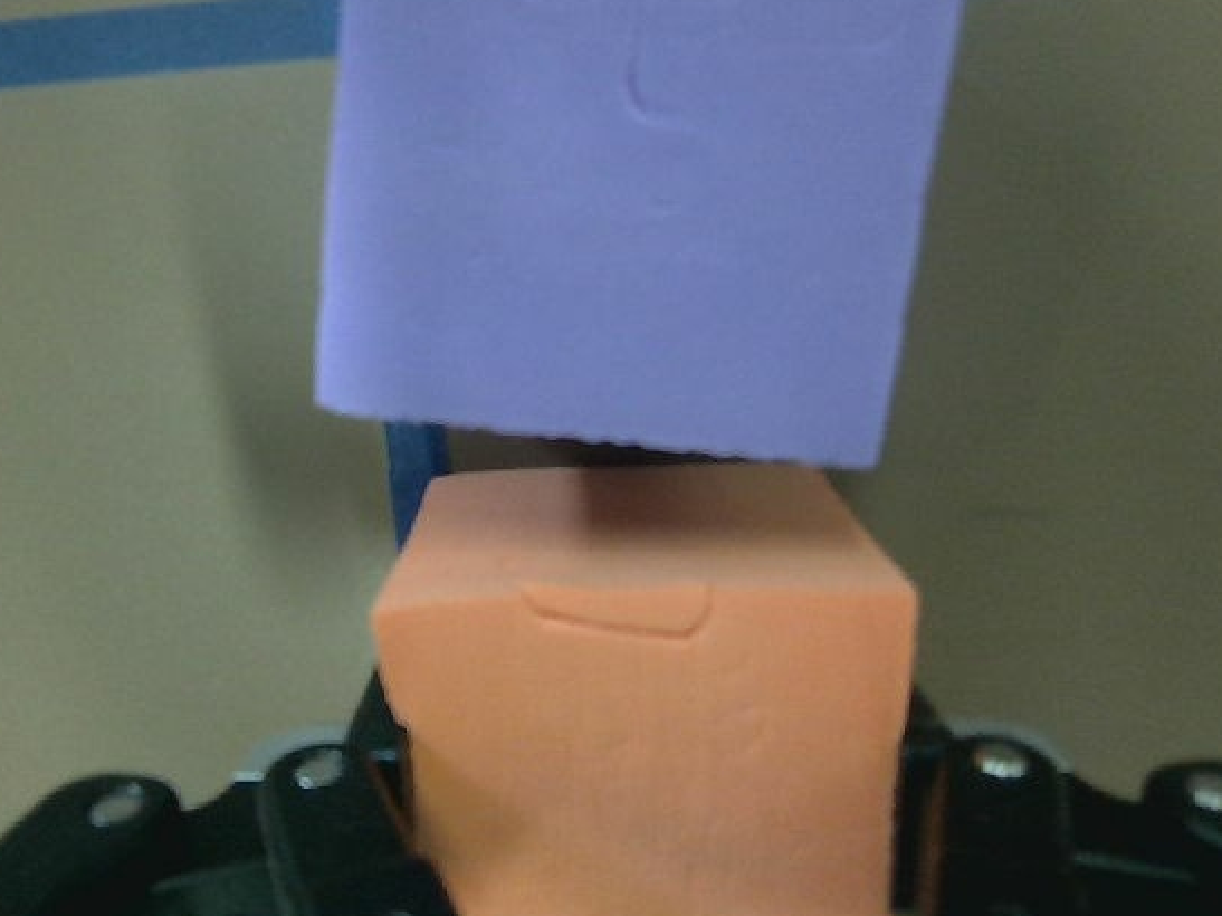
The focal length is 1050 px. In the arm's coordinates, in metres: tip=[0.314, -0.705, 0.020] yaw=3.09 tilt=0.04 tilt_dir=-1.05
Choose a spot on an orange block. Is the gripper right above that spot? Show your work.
Orange block: pixel (644, 707)
Spot straight below the gripper: (632, 663)
Error right in the image ≈ 0.000 m
Error up in the image ≈ 0.014 m, ignoring height (the point only appears below the landing spot because of the viewpoint)
Image right, in the arm's axes = (cos(yaw), sin(yaw)) = (cos(3.09), sin(3.09)) = (-0.999, 0.052)
Image up, in the arm's axes = (-sin(yaw), cos(yaw)) = (-0.052, -0.999)
Move = error right × image right + error up × image up = 0.000 × (-0.999, 0.052) + 0.014 × (-0.052, -0.999) = (-0.001, -0.014) m
Goal = tip + move = (0.314, -0.705) + (-0.001, -0.014) = (0.313, -0.719) m
Distance to move = √((-0.001)² + (-0.014)²) = 0.014 m
Lined up (within 0.02 m)? 0.014 < 0.02, so yes
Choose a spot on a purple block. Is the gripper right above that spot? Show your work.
Purple block: pixel (640, 157)
Spot straight below the gripper: (632, 663)
Error right in the image ≈ 0.000 m
Error up in the image ≈ 0.072 m
Image right, in the arm's axes = (cos(yaw), sin(yaw)) = (cos(3.09), sin(3.09)) = (-0.999, 0.052)
Image up, in the arm's axes = (-sin(yaw), cos(yaw)) = (-0.052, -0.999)
Move = error right × image right + error up × image up = 0.000 × (-0.999, 0.052) + 0.072 × (-0.052, -0.999) = (-0.004, -0.072) m
Goal = tip + move = (0.314, -0.705) + (-0.004, -0.072) = (0.310, -0.777) m
Distance to move = √((-0.004)² + (-0.072)²) = 0.072 m
Lined up (within 0.02 m)? 0.072 ≥ 0.02, so no
